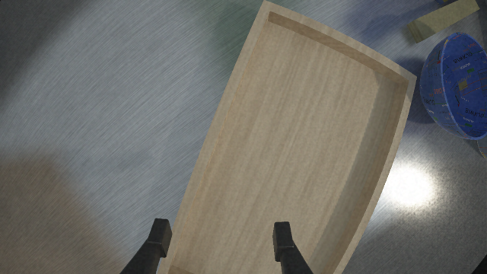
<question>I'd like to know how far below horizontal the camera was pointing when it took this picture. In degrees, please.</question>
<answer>Around 89°</answer>
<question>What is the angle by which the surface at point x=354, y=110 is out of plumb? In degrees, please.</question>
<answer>Around 90°</answer>
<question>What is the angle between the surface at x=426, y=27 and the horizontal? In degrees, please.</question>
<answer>Around 0°</answer>
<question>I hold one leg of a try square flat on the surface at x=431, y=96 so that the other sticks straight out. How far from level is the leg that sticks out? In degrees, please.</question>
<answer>Around 15°</answer>
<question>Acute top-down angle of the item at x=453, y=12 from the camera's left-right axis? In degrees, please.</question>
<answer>Around 29°</answer>
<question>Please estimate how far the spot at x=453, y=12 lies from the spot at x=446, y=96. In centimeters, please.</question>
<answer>Around 10 centimeters</answer>
